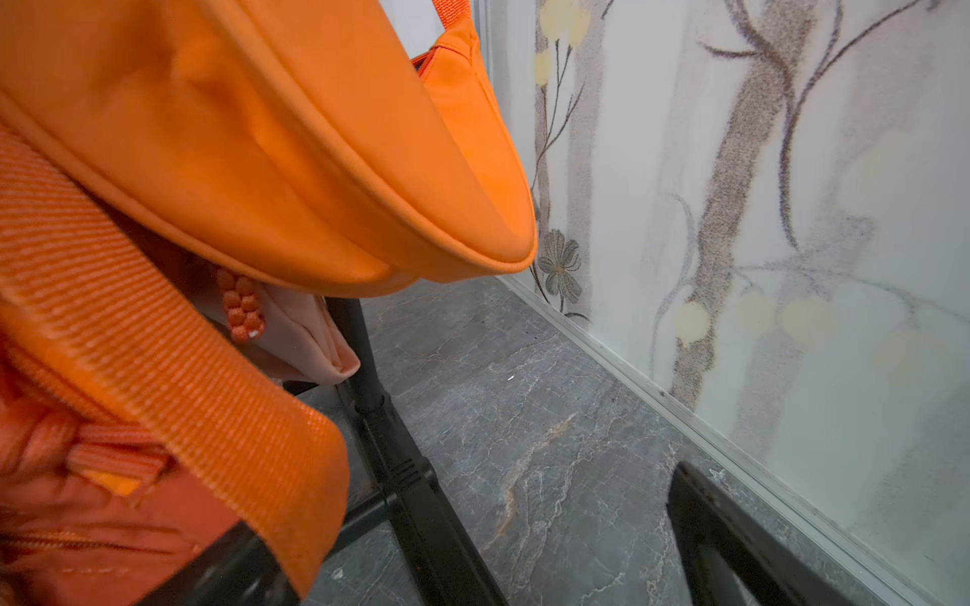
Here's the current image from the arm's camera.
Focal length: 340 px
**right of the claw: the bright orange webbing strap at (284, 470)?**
no

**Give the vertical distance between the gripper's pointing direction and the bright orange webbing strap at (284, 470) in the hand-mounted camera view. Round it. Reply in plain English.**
Just 2 centimetres up.

